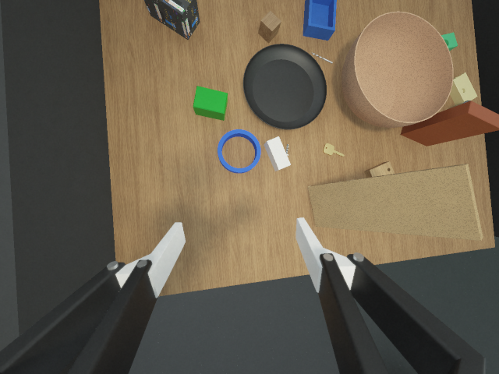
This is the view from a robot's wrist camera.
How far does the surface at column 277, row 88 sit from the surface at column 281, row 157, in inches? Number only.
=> 6.7
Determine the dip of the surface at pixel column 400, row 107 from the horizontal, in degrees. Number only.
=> 43
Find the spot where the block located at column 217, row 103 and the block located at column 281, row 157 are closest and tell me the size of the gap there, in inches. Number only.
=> 4.1
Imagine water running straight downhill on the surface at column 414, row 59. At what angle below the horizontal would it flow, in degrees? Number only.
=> 63
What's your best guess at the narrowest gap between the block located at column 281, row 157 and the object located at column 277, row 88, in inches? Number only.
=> 0.9
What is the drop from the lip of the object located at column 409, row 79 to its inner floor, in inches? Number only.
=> 3.6
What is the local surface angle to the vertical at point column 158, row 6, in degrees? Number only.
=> 0
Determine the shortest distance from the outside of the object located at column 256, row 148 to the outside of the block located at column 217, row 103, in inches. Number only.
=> 1.3
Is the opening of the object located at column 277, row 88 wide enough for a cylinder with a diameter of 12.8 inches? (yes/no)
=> no
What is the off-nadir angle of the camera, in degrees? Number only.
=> 8
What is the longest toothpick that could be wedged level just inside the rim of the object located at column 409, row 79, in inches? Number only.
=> 8.9
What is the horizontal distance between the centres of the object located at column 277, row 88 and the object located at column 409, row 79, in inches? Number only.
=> 8.9
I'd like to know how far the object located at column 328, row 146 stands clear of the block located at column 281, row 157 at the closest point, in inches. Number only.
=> 4.0
